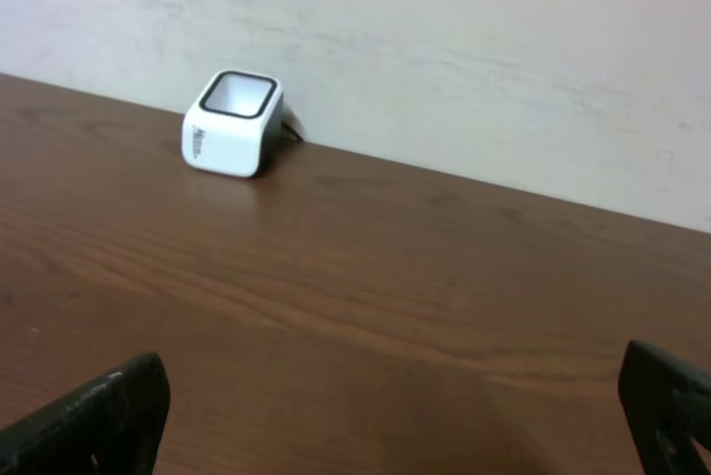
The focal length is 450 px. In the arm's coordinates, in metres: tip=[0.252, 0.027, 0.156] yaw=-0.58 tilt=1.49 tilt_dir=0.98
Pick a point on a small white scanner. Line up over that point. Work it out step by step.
Small white scanner: at (233, 118)
Where the gripper would land: below the picture
Offset right in the picture ≈ -0.161 m
Offset up in the picture ≈ 0.412 m
Picture right, in the arm's axes = (cos(yaw), sin(yaw)) = (cos(-0.58), sin(-0.58)) = (0.836, -0.548)
Picture up, in the arm's axes = (-sin(yaw), cos(yaw)) = (0.548, 0.836)
Move = offset right * picture right + offset up * picture up = -0.161 * (0.836, -0.548) + 0.412 * (0.548, 0.836) = (0.091, 0.433) m
Target = tip + move = (0.252, 0.027) + (0.091, 0.433) = (0.343, 0.460) m
Length of the move = sqrt(0.091^2 + 0.433^2) = 0.442 m
Lined up before the move (within 0.02 m)? 0.442 >= 0.02, so no
